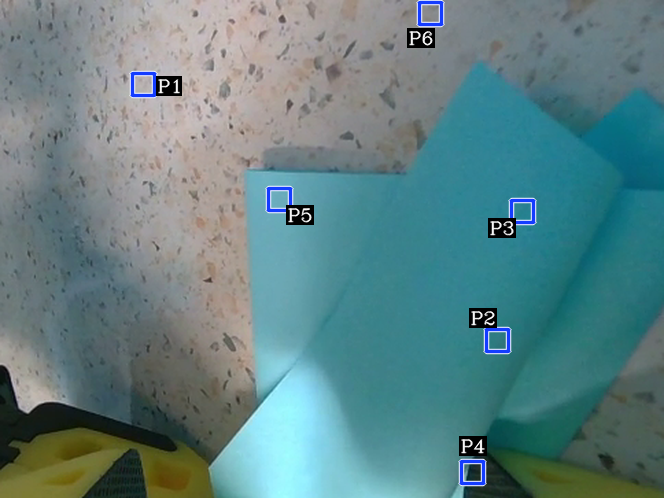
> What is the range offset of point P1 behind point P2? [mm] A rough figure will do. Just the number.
51
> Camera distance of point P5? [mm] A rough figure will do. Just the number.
110
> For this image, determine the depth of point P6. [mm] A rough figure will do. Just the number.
86
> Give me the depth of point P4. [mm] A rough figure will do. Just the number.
91
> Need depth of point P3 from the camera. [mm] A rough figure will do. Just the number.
75
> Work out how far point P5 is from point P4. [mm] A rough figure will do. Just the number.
62
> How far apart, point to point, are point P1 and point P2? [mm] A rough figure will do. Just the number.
103
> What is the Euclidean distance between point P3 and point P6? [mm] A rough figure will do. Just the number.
35
